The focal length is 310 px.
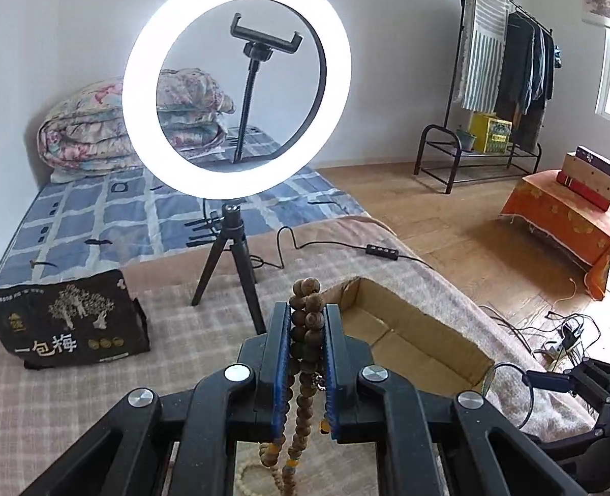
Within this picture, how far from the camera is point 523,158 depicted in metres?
2.612

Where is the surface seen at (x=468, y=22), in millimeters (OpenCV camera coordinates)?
(1005, -1355, 1344)

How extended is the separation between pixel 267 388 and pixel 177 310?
17.67 inches

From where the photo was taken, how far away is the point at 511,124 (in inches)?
73.86

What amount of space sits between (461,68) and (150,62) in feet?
6.405

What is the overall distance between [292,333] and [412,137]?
2334 millimetres

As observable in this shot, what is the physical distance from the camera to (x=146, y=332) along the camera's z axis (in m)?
0.410

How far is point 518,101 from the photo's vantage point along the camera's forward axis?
1656 mm

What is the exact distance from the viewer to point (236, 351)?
42.4 cm

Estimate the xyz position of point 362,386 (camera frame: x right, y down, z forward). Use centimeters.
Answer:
(1.5, 3.6, 7.4)

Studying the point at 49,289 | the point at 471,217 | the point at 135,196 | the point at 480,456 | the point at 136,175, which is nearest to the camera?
the point at 480,456

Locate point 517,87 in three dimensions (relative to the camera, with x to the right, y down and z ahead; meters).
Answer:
(1.500, -1.099, 1.606)

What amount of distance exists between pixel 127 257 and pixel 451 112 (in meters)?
2.145

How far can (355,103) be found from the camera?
180.7 cm

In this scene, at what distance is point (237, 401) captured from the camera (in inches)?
2.81

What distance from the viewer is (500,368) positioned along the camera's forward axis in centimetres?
40.4

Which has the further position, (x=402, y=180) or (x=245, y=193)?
(x=402, y=180)

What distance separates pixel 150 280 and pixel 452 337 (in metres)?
0.507

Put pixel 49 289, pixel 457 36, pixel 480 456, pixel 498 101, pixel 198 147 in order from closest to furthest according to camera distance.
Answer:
pixel 480 456 → pixel 49 289 → pixel 198 147 → pixel 457 36 → pixel 498 101

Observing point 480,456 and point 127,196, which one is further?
point 127,196

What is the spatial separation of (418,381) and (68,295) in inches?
18.58

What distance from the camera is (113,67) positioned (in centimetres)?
106.5

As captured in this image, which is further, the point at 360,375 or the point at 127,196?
the point at 127,196
